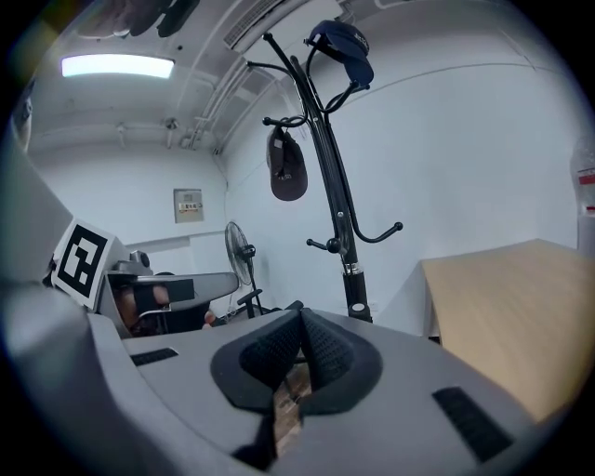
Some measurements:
How far is the spot at pixel (190,137) from me, looking through this camera (metres)? Leave out the unit.
1.75

For this image, determine the depth of the spot at pixel (411,262). (Unit: metres) Leave out the unit.
0.86

Estimate the camera's range to the spot at pixel (328,268). (Unit: metres) Leave out the unit.
1.35

What's the camera's distance to the spot at pixel (336,182) (metres)? Leave out the unit.
0.29

How far does the spot at pixel (241,301) lie from the point of view of this shot (metres)? Leave out the unit.
1.16

How far are the spot at pixel (241,301) and the spot at pixel (190,137) from each other (metres)? Leave out the unit.
2.81

Is the spot at pixel (221,204) in excess of 6.1 metres from the lens? Yes or no?
No.

